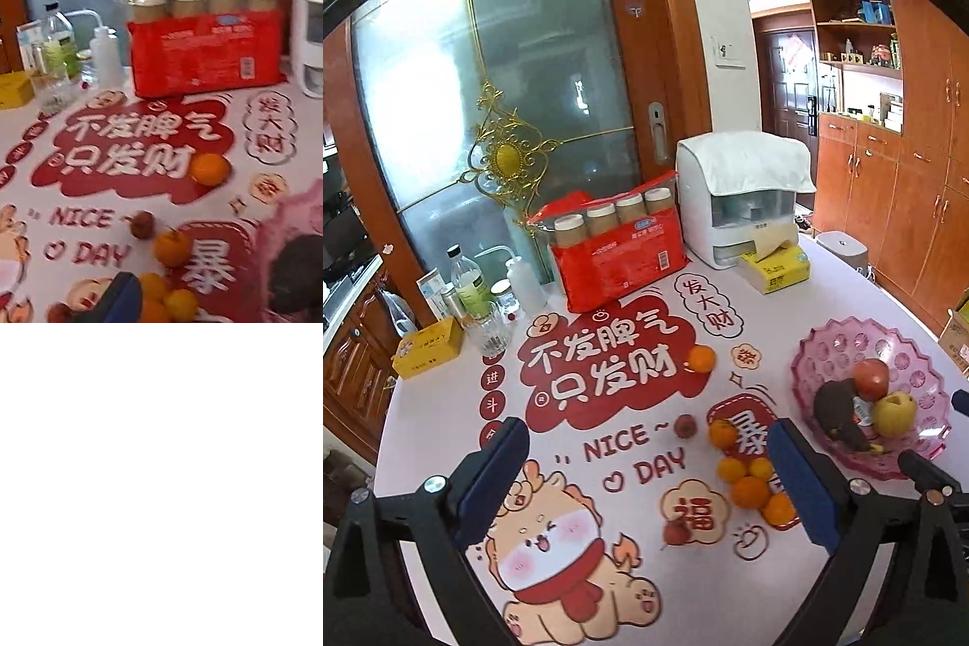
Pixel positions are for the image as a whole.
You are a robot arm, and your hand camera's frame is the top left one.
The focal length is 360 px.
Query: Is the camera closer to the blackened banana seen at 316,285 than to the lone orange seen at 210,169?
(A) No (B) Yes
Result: (B)
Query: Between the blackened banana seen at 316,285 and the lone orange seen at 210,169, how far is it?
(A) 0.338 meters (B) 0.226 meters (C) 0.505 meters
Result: (B)
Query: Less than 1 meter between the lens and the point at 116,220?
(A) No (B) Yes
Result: (B)
